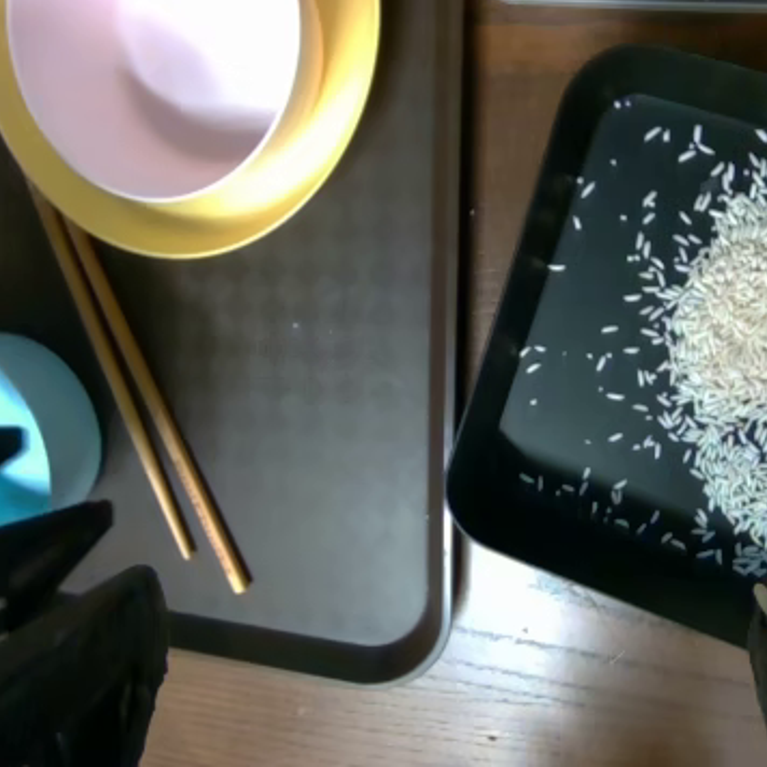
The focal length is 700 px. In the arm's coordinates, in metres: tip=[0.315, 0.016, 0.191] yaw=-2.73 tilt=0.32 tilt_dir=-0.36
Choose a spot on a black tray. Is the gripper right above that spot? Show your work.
Black tray: at (546, 526)
Where the gripper would land: (566, 364)
Offset right in the picture ≈ -0.006 m
Offset up in the picture ≈ -0.071 m
Picture right, in the arm's axes = (cos(yaw), sin(yaw)) = (cos(-2.73), sin(-2.73)) = (-0.916, -0.400)
Picture up, in the arm's axes = (-sin(yaw), cos(yaw)) = (0.400, -0.916)
Move = offset right × picture right + offset up × picture up = -0.006 × (-0.916, -0.400) + (-0.071) × (0.400, -0.916) = (-0.023, 0.067) m
Goal = tip + move = (0.315, 0.016) + (-0.023, 0.067) = (0.292, 0.083) m
Distance to move = √((-0.023)² + 0.067²) = 0.071 m
Lined up (within 0.02 m)? 0.071 ≥ 0.02, so no
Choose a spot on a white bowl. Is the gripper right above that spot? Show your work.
White bowl: at (166, 76)
Where the gripper would land: (566, 364)
Offset right in the picture ≈ -0.172 m
Offset up in the picture ≈ 0.116 m
Picture right, in the arm's axes = (cos(yaw), sin(yaw)) = (cos(-2.73), sin(-2.73)) = (-0.916, -0.400)
Picture up, in the arm's axes = (-sin(yaw), cos(yaw)) = (0.400, -0.916)
Move = offset right × picture right + offset up × picture up = -0.172 × (-0.916, -0.400) + 0.116 × (0.400, -0.916) = (0.204, -0.037) m
Goal = tip + move = (0.315, 0.016) + (0.204, -0.037) = (0.519, -0.021) m
Distance to move = √(0.204² + (-0.037)²) = 0.207 m
Lined up (within 0.02 m)? 0.207 ≥ 0.02, so no
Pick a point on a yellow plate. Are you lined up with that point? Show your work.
Yellow plate: at (201, 227)
Where the gripper would land: (566, 364)
Offset right in the picture ≈ -0.159 m
Offset up in the picture ≈ 0.054 m
Picture right, in the arm's axes = (cos(yaw), sin(yaw)) = (cos(-2.73), sin(-2.73)) = (-0.916, -0.400)
Picture up, in the arm's axes = (-sin(yaw), cos(yaw)) = (0.400, -0.916)
Move = offset right × picture right + offset up × picture up = -0.159 × (-0.916, -0.400) + 0.054 × (0.400, -0.916) = (0.167, 0.014) m
Goal = tip + move = (0.315, 0.016) + (0.167, 0.014) = (0.482, 0.030) m
Distance to move = √(0.167² + 0.014²) = 0.168 m
Lined up (within 0.02 m)? 0.168 ≥ 0.02, so no
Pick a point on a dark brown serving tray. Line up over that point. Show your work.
Dark brown serving tray: at (291, 328)
Where the gripper would land: (566, 364)
Offset right in the picture ≈ -0.122 m
Offset up in the picture ≈ 0.010 m
Picture right, in the arm's axes = (cos(yaw), sin(yaw)) = (cos(-2.73), sin(-2.73)) = (-0.916, -0.400)
Picture up, in the arm's axes = (-sin(yaw), cos(yaw)) = (0.400, -0.916)
Move = offset right × picture right + offset up × picture up = -0.122 × (-0.916, -0.400) + 0.010 × (0.400, -0.916) = (0.116, 0.040) m
Goal = tip + move = (0.315, 0.016) + (0.116, 0.040) = (0.431, 0.056) m
Distance to move = √(0.116² + 0.040²) = 0.123 m
Lined up to begin with (within 0.02 m)? 0.123 ≥ 0.02, so no
